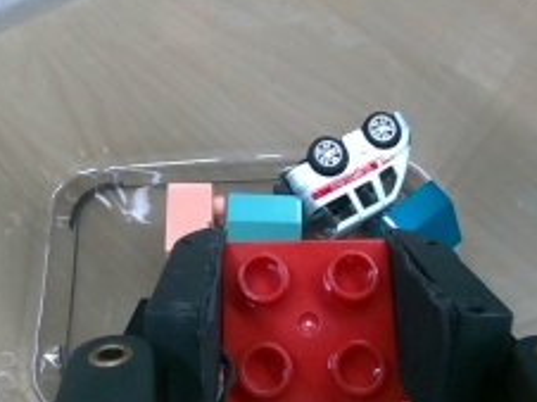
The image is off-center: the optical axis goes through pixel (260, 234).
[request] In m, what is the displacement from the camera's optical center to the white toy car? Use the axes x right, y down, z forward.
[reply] [0.039, -0.027, 0.219]
